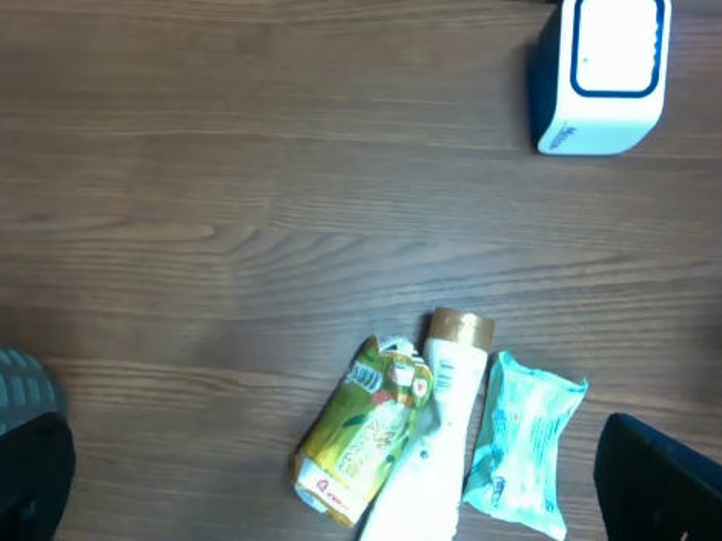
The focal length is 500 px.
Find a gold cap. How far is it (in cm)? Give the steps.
Pixel: (458, 326)
Edge pixels: (432, 320), (491, 335)
Size in pixels = √((491 - 432)² + (335 - 320)²) = 61 px
Physical size ≈ 4.7 cm
Distance = focal length × physical size / size in pixels = 500 × 4.7 / 61 = 38.5 cm
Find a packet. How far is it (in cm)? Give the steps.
Pixel: (346, 457)
Edge pixels: (315, 507), (412, 349)
Size in pixels = √((412 - 315)² + (507 - 349)²) = 185 px
Physical size ≈ 13.4 cm
Distance = focal length × physical size / size in pixels = 500 × 13.4 / 185 = 36.2 cm
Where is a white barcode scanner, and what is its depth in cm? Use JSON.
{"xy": [602, 48], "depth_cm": 39.8}
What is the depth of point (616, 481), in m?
0.081
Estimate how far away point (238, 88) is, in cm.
47.0
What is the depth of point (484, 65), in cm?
47.8
